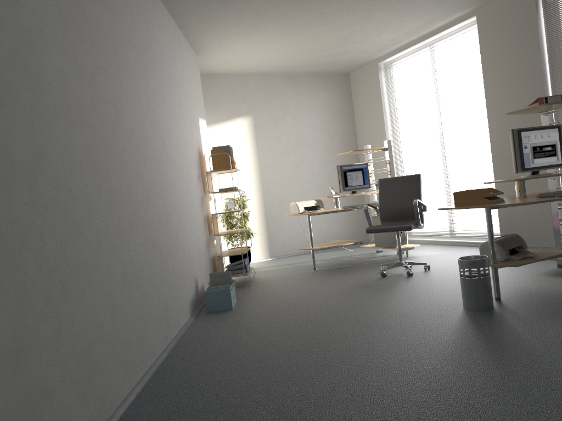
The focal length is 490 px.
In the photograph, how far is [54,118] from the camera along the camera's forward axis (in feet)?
7.06

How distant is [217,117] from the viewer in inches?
295

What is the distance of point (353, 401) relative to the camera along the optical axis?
2.25 metres

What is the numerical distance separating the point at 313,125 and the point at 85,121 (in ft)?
19.8

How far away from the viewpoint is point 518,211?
5.87 metres

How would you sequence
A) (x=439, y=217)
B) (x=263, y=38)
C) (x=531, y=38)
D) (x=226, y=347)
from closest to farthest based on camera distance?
(x=226, y=347) → (x=531, y=38) → (x=263, y=38) → (x=439, y=217)

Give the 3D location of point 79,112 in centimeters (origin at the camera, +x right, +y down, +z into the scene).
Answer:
(-101, -49, 244)

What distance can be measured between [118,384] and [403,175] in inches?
240

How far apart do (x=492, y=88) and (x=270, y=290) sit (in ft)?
12.1

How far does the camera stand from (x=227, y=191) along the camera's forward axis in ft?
18.3

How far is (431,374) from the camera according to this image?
8.06 ft

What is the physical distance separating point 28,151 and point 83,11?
1.14 meters

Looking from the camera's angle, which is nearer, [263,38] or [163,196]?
[163,196]

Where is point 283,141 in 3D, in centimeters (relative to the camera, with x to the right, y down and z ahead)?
(4, -114, 799)

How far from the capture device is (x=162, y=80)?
4313 millimetres

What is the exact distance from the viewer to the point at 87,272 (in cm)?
230

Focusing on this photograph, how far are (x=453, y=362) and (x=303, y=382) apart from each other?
2.62ft

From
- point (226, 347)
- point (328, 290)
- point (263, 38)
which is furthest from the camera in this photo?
point (263, 38)

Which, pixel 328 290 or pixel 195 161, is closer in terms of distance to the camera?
pixel 328 290

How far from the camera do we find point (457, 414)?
79.3 inches

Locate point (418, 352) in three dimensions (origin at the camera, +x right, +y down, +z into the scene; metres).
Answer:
(0.79, 0.81, 2.78)

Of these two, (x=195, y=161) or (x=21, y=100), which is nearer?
(x=21, y=100)

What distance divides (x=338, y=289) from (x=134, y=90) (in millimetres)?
2670
